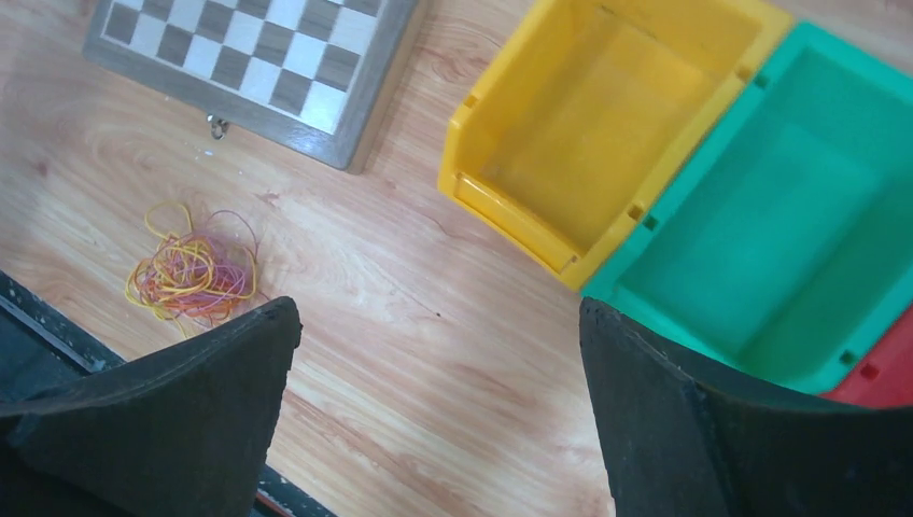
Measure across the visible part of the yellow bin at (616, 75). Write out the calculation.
Physical size ≈ 11.7 cm
Opposite edges: (519, 27), (686, 158)
Size in the image = sqrt((686 - 519)^2 + (158 - 27)^2) = 212 px
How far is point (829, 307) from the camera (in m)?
0.25
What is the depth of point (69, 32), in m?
0.45
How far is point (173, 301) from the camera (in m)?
0.40
